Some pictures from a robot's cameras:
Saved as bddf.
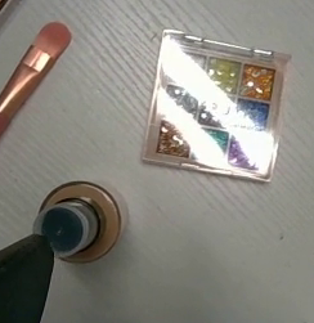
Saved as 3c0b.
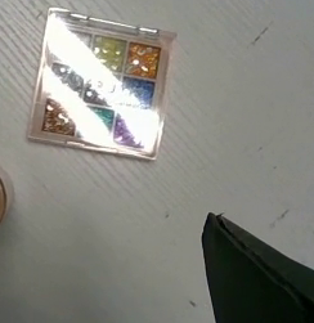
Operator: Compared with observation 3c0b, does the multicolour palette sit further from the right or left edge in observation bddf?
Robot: left
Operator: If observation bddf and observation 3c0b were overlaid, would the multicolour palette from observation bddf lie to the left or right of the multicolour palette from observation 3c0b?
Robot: right
